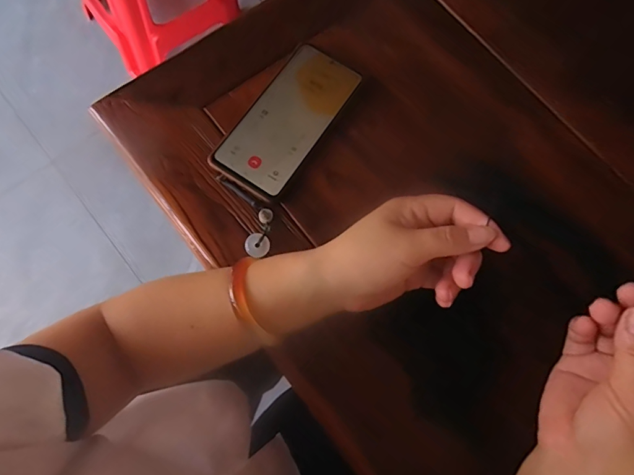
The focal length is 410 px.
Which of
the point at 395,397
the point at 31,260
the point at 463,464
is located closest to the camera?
the point at 463,464

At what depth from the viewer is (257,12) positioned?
16.27 inches

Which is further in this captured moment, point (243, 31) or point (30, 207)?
point (30, 207)

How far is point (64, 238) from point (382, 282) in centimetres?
107.6

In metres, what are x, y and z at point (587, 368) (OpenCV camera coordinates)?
(0.180, 0.088, 0.295)

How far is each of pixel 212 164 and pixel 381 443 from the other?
29.3cm

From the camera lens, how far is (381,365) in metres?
0.398

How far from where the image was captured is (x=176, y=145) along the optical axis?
0.377 metres

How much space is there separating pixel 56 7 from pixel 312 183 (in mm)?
1383

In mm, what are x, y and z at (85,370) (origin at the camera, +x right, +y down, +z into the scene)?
(-169, 97, 290)

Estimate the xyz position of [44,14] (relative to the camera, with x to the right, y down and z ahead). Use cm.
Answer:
(-86.2, -70.6, 124.3)

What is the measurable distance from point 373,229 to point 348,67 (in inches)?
8.32

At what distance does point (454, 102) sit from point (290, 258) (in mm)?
242

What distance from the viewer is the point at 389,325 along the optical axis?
0.407 m

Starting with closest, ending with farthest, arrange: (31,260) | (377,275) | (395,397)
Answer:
1. (377,275)
2. (395,397)
3. (31,260)

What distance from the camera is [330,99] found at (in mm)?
397

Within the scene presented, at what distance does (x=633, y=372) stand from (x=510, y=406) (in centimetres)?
12.6

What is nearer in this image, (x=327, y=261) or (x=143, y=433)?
(x=327, y=261)

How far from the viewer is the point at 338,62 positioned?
0.412 m

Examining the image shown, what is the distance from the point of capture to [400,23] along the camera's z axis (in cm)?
44.9

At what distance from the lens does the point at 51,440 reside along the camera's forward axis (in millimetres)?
217

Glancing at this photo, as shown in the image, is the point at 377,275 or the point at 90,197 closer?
the point at 377,275

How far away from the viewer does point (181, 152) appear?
1.234 feet
